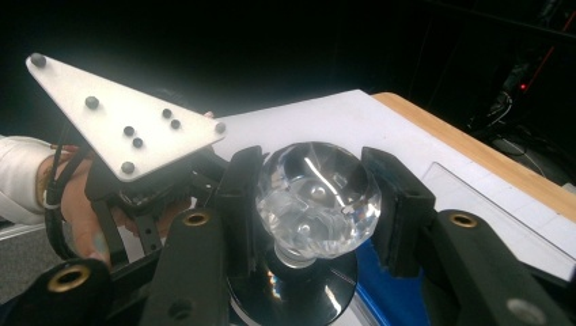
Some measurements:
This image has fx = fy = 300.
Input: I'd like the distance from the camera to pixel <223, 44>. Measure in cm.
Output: 104.2 centimetres
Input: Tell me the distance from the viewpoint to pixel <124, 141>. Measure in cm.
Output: 13.8 centimetres
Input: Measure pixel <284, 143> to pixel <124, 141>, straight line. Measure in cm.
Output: 33.2 centimetres
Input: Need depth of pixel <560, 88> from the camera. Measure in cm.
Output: 153.5 centimetres
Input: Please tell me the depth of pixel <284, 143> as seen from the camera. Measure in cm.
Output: 46.1 centimetres
